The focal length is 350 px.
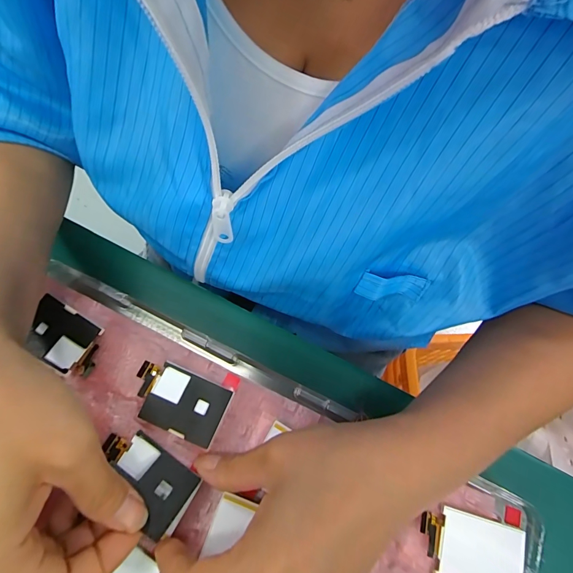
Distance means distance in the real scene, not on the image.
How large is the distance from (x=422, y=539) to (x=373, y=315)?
0.127 meters

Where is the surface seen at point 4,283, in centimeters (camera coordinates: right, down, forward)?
(-13.9, -0.1, 17.4)

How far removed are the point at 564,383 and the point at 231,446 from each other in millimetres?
185

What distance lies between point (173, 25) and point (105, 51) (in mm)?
66

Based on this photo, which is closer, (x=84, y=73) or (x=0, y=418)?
(x=0, y=418)

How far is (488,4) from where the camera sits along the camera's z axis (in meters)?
0.094

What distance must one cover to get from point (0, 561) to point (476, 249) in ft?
0.823

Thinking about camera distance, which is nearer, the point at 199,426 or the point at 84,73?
the point at 84,73

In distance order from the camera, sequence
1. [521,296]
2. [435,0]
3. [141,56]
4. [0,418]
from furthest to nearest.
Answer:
[521,296], [141,56], [0,418], [435,0]

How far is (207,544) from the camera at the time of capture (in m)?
0.186

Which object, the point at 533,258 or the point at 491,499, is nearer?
the point at 533,258

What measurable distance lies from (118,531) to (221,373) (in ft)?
0.296

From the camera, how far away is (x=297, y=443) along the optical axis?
166mm

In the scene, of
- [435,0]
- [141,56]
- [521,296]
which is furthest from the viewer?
[521,296]

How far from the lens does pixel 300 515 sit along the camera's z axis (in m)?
0.139

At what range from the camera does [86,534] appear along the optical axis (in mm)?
174

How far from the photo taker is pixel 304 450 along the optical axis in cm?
16.0

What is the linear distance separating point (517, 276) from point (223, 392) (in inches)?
6.91

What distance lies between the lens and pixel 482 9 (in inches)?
3.72

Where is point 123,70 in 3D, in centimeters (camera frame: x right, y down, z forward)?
(-7.7, -10.2, 16.7)

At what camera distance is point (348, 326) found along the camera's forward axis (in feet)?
0.857

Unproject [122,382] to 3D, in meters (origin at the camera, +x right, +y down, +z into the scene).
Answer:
(-0.099, 0.058, 0.213)

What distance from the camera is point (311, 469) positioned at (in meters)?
0.151
